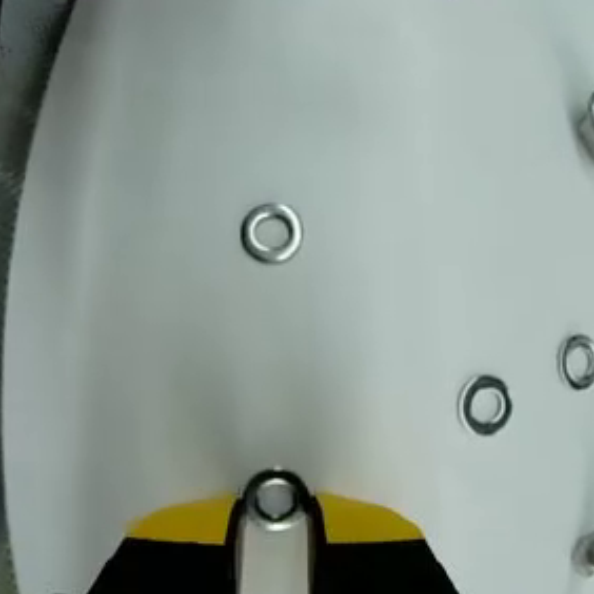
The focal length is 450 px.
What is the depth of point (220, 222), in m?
0.14
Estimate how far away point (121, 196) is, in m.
0.15
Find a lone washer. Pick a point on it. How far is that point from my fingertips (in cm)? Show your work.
Where the fingertips would meet: pixel (268, 506), depth: about 12.5 cm
Lone washer: pixel (272, 232), depth: about 14.0 cm
Forward = object depth - fingertip depth = 14.0 - 12.5 = 1.5 cm
Right of the fingertips: about 0.2 cm
Down from the fingertips: about -8.4 cm
Straight-line distance = sqrt(forward^2 + right^2 + down^2) = sqrt(1.5^2 + 0.2^2 + (-8.4)^2) = 8.5 cm
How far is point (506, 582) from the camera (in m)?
0.11
